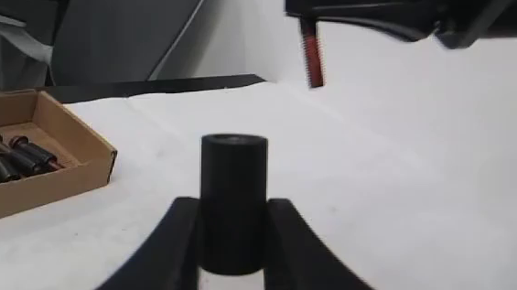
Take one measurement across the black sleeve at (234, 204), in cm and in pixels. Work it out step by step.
True size ≈ 1.6 cm
Edges: (200, 203), (265, 205)
Size in pixels = √((265 - 200)² + (205 - 203)²) = 65 px
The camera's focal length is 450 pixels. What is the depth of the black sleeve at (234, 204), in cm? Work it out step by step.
Distance = focal length · true size / size in pixels = 450 · 1.6 / 65 = 11.1 cm
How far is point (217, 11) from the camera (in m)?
1.064
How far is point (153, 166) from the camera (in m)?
0.535
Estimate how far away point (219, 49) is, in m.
1.072
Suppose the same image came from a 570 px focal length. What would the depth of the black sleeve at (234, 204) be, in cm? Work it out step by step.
Distance = focal length · true size / size in pixels = 570 · 1.6 / 65 = 14.0 cm
